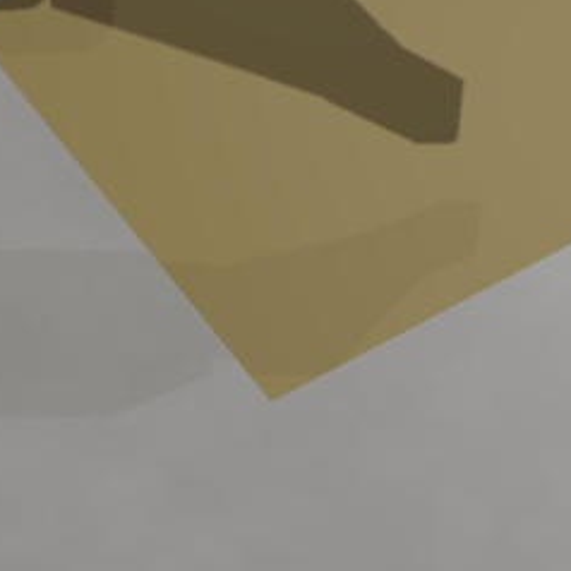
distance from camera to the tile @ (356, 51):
5.1in
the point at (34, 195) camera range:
5.9in
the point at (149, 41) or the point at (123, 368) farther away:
the point at (123, 368)
